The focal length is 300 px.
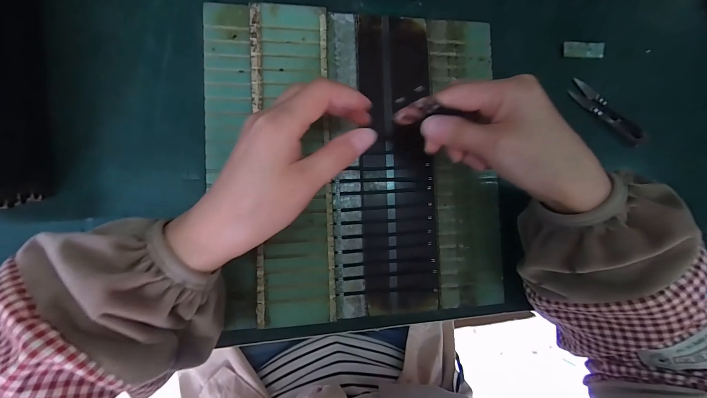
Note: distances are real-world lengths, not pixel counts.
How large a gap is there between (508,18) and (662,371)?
329 mm

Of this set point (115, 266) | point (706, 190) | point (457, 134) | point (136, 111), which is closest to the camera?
point (115, 266)

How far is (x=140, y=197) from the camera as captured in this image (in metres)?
0.239

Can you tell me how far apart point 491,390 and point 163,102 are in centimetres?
143.4

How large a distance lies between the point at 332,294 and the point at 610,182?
0.690 ft

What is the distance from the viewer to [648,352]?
228 mm

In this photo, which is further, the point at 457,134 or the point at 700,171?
the point at 700,171

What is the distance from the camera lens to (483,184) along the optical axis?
0.282 meters

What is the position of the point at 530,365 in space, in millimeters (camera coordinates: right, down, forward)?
(609, 575, 1030)

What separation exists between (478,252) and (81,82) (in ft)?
1.184

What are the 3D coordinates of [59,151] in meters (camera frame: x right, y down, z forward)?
(-0.228, -0.037, 0.232)

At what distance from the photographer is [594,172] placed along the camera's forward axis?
19.2cm

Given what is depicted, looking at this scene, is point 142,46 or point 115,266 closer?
point 115,266

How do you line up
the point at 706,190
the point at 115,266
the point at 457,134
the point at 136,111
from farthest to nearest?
the point at 706,190 → the point at 136,111 → the point at 457,134 → the point at 115,266

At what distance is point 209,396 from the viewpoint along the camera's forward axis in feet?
1.175

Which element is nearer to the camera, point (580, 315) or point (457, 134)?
point (457, 134)

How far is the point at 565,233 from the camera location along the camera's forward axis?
20.1 cm

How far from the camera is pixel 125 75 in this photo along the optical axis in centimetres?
23.9

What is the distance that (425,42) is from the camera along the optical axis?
10.89 inches

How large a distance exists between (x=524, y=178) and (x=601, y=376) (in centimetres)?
21.7

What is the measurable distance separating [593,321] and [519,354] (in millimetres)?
1025

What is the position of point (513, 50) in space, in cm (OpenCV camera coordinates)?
(15.7, -14.5, 29.2)

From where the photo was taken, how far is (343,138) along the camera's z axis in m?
0.189
